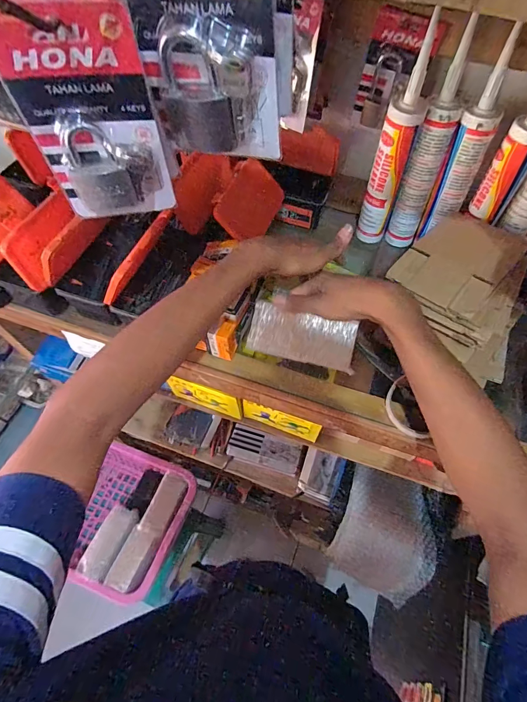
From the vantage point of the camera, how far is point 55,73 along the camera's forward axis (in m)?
0.179

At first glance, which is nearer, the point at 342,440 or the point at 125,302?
the point at 125,302

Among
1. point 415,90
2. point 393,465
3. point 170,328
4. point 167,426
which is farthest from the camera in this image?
point 167,426

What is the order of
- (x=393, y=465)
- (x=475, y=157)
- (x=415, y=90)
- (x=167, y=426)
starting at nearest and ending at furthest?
(x=415, y=90) < (x=475, y=157) < (x=393, y=465) < (x=167, y=426)

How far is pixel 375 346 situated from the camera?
0.514 m

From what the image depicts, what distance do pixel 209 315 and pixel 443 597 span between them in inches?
26.23

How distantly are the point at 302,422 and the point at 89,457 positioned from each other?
40.0cm

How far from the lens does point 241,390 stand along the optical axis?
51.1 cm

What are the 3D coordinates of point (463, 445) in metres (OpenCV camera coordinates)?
(0.195, 0.092, 0.344)

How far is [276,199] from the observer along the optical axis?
56.6cm

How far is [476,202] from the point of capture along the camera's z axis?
1.683 ft

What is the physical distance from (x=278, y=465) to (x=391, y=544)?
0.954 ft

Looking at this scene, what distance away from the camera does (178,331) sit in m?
0.375

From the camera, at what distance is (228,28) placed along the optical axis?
190mm

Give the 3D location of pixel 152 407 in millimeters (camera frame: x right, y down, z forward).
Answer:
(-310, 159, 1042)

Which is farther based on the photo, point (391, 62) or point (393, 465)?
point (393, 465)

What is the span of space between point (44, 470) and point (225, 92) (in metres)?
0.303

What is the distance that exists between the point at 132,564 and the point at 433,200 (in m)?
0.975

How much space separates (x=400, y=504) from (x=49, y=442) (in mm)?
689

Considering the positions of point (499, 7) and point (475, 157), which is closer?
point (499, 7)

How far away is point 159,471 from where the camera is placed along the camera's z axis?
1.011 m

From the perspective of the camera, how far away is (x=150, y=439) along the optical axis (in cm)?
96.2

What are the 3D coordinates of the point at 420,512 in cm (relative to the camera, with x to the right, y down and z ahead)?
(33.1, 33.8, 74.6)
